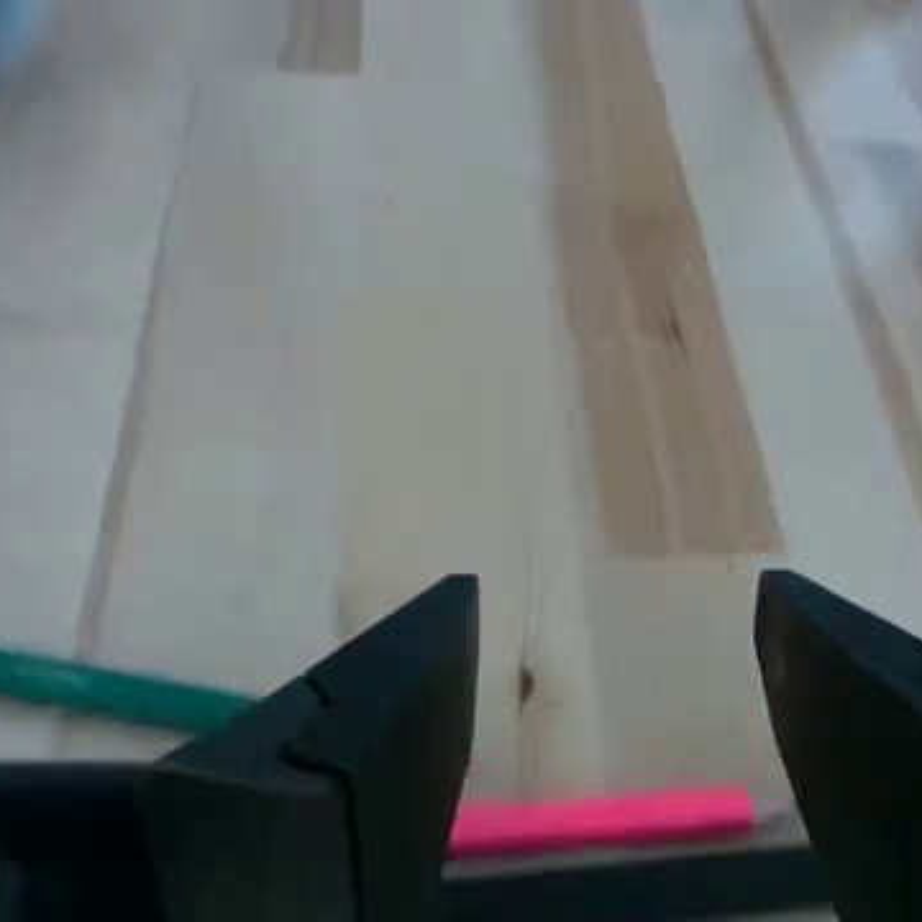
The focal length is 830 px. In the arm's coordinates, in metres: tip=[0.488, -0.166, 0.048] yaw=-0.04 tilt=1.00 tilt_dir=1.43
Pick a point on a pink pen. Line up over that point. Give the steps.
Pink pen: at (603, 820)
Going straight down, the gripper lands at: (563, 738)
Error right in the picture ≈ 0.006 m
Error up in the picture ≈ -0.015 m
Picture right, in the arm's axes = (cos(yaw), sin(yaw)) = (cos(-0.04), sin(-0.04)) = (0.999, -0.040)
Picture up, in the arm's axes = (-sin(yaw), cos(yaw)) = (0.040, 0.999)
Move = error right × picture right + error up × picture up = 0.006 × (0.999, -0.040) + (-0.015) × (0.040, 0.999) = (0.005, -0.015) m
Goal = tip + move = (0.488, -0.166) + (0.005, -0.015) = (0.493, -0.181) m
Distance to move = √(0.005² + (-0.015)²) = 0.016 m
Lined up before moving (within 0.02 m)? 0.016 < 0.02, so yes
